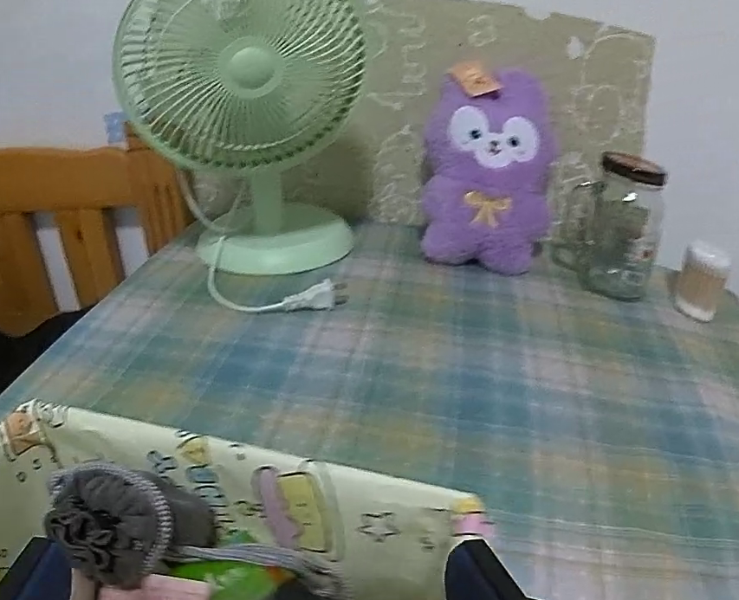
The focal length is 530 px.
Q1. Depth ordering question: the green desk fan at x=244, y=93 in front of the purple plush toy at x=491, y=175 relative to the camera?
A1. yes

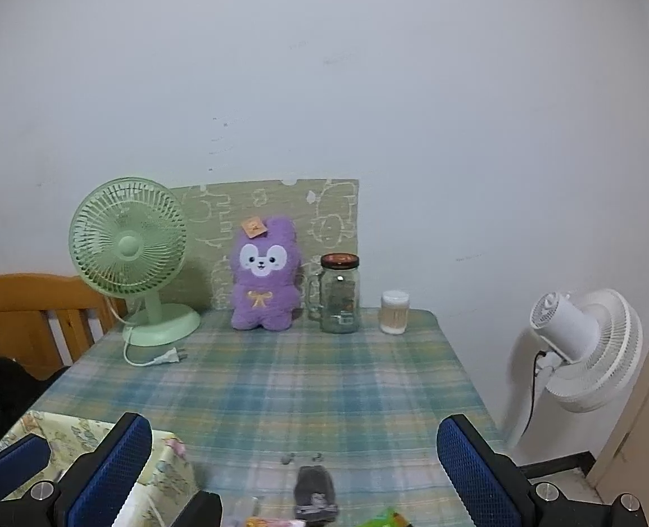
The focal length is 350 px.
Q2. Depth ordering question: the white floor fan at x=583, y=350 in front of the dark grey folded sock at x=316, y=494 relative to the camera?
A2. no

